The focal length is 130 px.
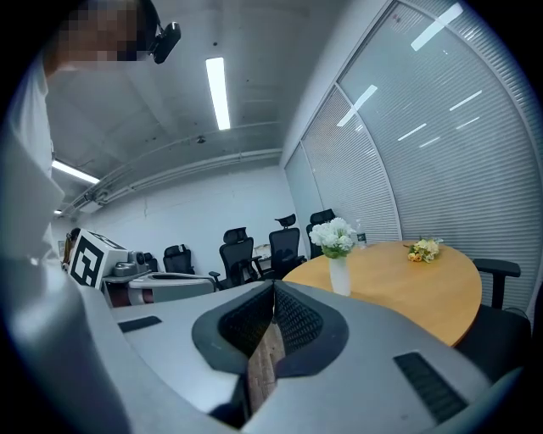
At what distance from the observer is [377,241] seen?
3.522 ft

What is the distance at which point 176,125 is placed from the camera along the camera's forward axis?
2.17 m

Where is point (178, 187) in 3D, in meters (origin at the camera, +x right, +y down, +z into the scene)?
(-2.447, -0.732, 2.850)

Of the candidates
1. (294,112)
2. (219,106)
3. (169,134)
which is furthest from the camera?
(169,134)

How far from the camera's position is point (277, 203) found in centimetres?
313.8

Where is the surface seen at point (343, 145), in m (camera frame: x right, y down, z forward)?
(0.787, -0.795, 1.233)

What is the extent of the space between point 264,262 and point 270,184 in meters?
1.93

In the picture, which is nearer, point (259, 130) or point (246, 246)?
point (246, 246)

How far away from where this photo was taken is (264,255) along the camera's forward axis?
117.03 inches

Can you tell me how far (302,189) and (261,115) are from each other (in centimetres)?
208.6

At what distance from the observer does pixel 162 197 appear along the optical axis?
274.9 centimetres

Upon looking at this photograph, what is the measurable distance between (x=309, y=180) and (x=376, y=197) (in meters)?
1.25

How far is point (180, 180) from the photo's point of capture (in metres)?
2.88

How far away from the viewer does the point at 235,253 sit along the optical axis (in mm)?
1538

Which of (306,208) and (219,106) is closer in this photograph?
(219,106)

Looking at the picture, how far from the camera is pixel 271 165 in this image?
326.1 cm

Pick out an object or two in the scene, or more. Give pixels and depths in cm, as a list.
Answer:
- vase (339, 275): 41.9 cm

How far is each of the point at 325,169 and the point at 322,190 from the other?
32.3cm
